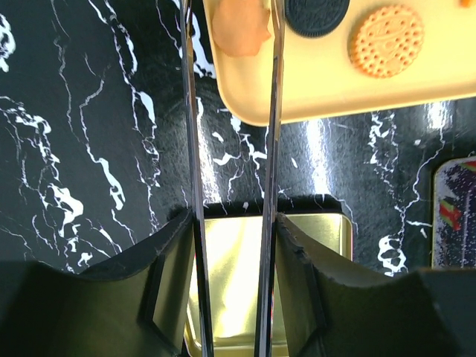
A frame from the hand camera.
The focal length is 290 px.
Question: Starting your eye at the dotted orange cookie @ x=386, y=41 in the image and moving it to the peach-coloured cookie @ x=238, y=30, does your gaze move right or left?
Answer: left

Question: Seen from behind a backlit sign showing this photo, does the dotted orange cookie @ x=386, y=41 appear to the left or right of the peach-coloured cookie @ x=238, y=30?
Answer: left

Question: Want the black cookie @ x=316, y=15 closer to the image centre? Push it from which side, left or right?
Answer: right

